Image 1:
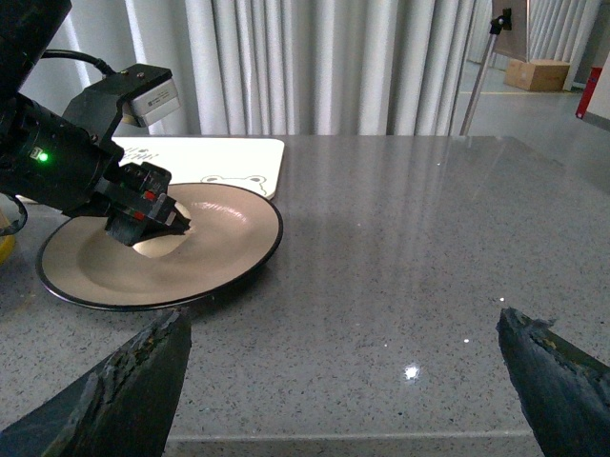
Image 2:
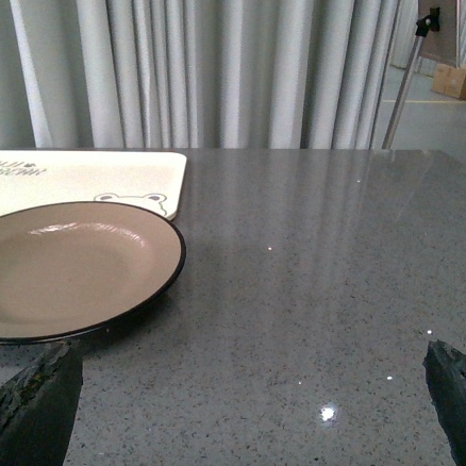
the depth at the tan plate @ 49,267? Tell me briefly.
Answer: It's roughly 405 mm from the lens.
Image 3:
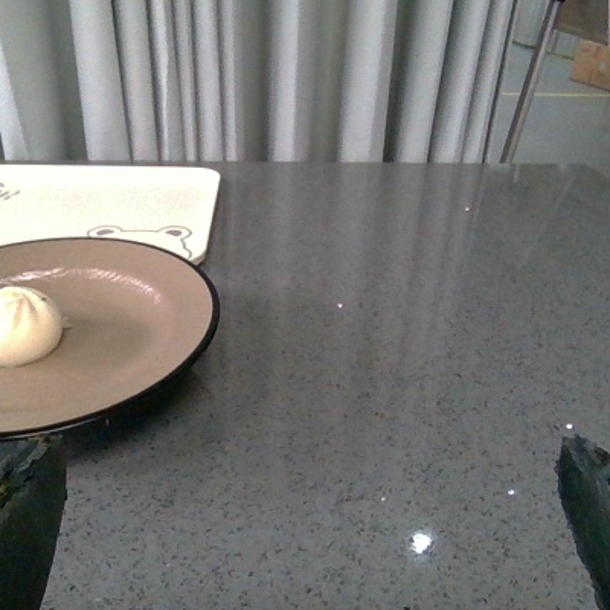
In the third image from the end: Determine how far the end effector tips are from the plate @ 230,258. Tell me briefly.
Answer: It's 286 mm.
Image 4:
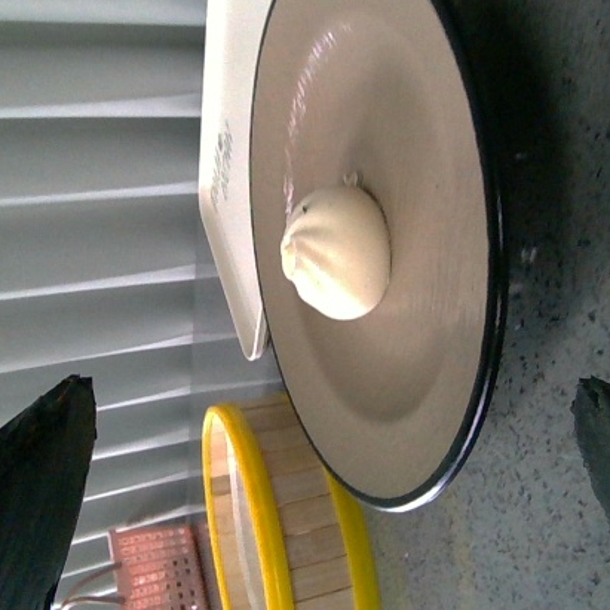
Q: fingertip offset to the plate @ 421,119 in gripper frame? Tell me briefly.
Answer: I'd say 45 mm to the right, 8 mm up and 133 mm forward.
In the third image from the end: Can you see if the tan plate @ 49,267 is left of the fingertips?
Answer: yes
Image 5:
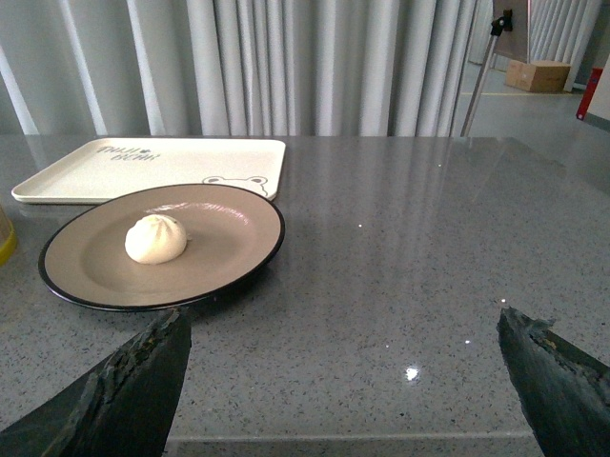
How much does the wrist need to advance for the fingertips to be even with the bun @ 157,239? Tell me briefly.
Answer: Roughly 231 mm ahead of the tips.
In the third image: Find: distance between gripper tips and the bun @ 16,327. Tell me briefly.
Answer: The fingertips are 298 mm from the bun @ 16,327.
